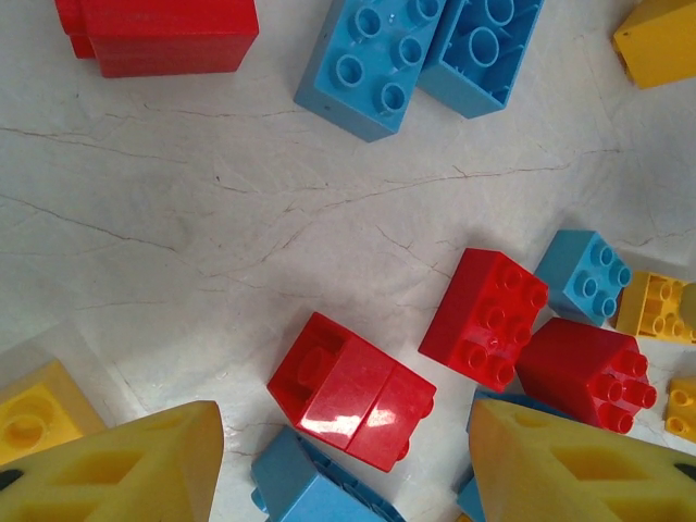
Could you estimate how far the red brick at pixel (350, 388) is from the camera (metres)? The red brick at pixel (350, 388) sits about 0.125 meters away.
Checking: how far is the red brick at pixel (350, 388) from the spot at (390, 120) (metres)? approx 0.084 meters
What's the as-the-crow-flies distance from the spot at (77, 479) to the spot at (236, 133) (metres)? About 0.102 meters apart.
